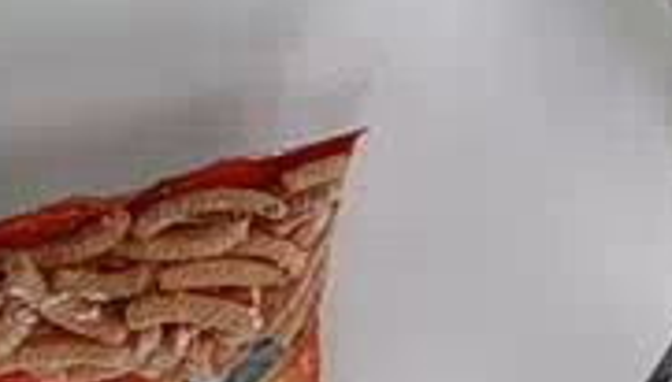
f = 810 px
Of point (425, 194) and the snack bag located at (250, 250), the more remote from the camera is point (425, 194).
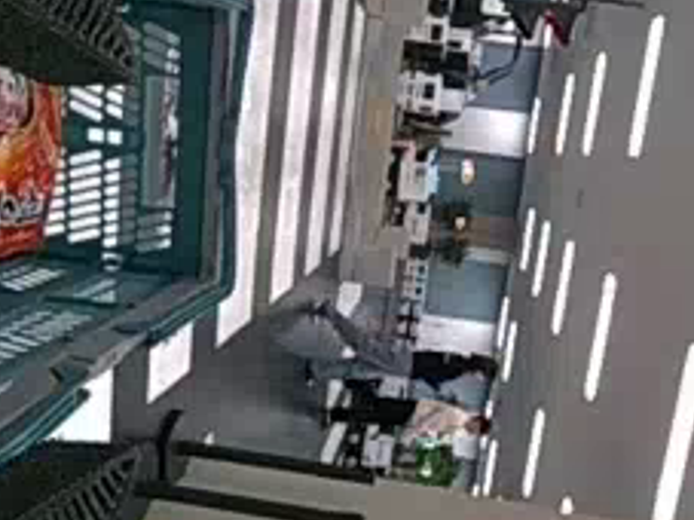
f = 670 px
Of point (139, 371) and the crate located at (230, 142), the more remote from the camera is point (139, 371).
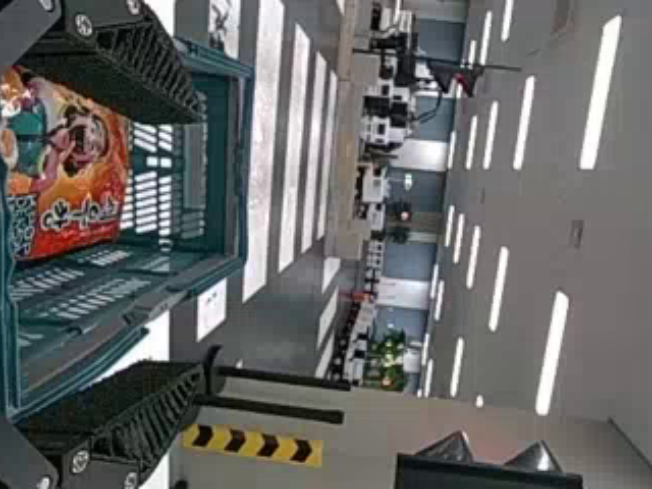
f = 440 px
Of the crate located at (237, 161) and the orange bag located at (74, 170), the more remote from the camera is the crate.
